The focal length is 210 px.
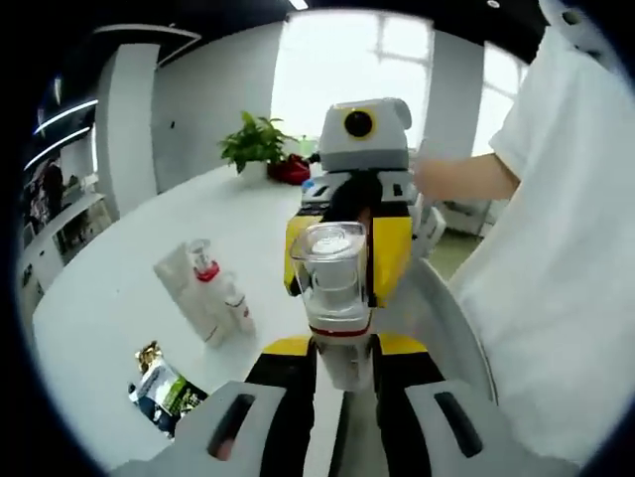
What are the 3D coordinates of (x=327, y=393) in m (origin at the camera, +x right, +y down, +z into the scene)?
(-0.014, 0.214, 0.250)

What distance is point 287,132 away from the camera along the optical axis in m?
2.122

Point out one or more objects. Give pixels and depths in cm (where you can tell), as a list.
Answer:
- white table (129, 297)
- tube (209, 295): 26.2 cm
- clear-capped bottle (332, 288)

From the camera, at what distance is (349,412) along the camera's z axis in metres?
0.227

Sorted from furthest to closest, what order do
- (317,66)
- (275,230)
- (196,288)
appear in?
(317,66) → (275,230) → (196,288)

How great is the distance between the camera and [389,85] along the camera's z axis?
1716mm

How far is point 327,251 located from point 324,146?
12.7 cm

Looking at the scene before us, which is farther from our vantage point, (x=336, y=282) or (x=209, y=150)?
(x=209, y=150)

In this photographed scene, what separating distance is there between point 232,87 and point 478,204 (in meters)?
3.271

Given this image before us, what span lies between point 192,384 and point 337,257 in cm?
33.8

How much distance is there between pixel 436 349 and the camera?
0.708 feet

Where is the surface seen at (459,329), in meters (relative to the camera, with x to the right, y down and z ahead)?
(0.138, 0.096, 0.196)

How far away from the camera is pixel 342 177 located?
17.2cm

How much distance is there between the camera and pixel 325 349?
9.4 centimetres

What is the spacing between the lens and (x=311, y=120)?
80.34 inches

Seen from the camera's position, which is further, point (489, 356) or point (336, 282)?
point (489, 356)

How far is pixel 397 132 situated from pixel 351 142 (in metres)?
0.039

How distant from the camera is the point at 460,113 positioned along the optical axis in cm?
164.8
